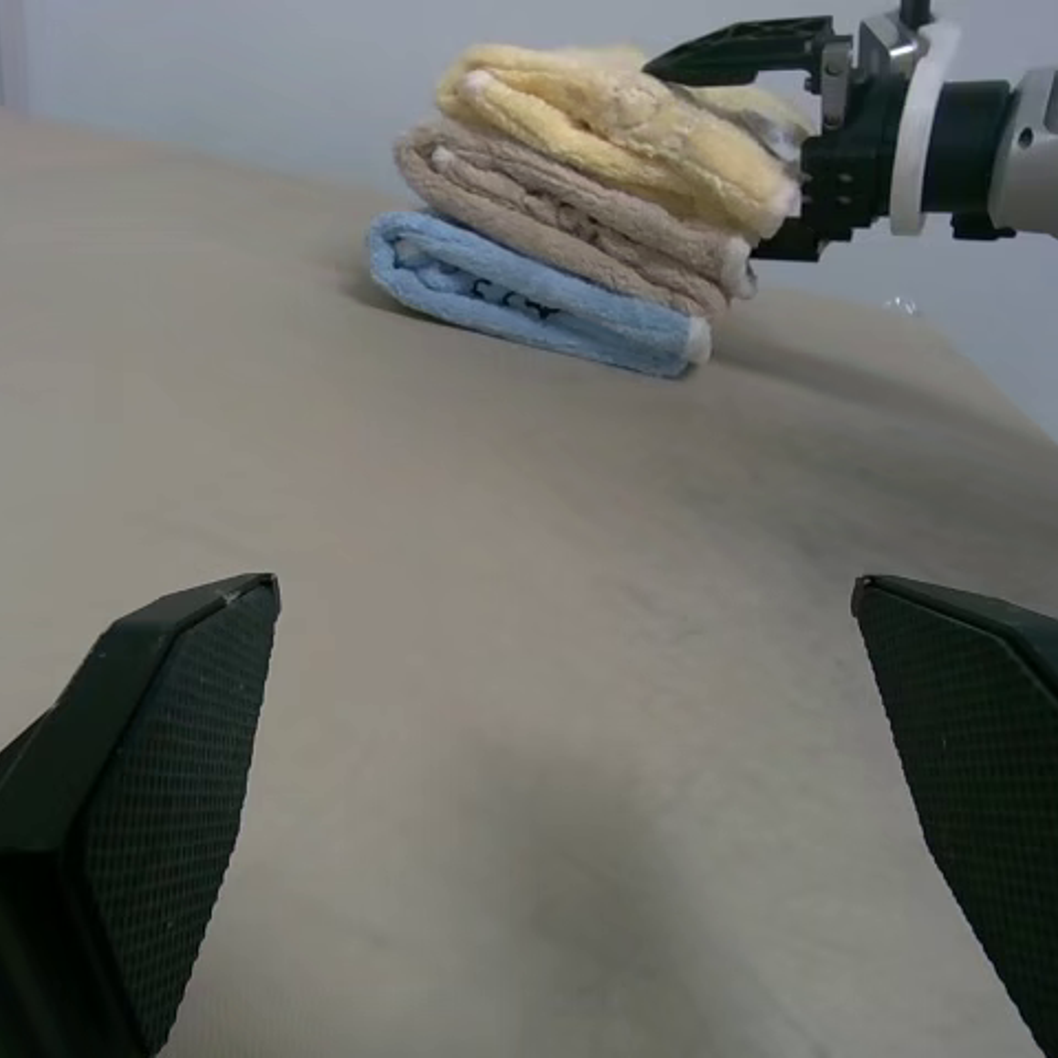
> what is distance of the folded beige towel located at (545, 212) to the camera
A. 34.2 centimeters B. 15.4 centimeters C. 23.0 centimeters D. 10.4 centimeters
A
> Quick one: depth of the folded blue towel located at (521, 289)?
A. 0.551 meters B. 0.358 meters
B
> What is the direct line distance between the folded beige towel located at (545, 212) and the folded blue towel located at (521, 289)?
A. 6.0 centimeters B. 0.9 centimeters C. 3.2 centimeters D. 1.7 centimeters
C
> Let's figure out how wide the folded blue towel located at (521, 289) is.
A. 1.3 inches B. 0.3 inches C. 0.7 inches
A
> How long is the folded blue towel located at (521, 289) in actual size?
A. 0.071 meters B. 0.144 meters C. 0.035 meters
B
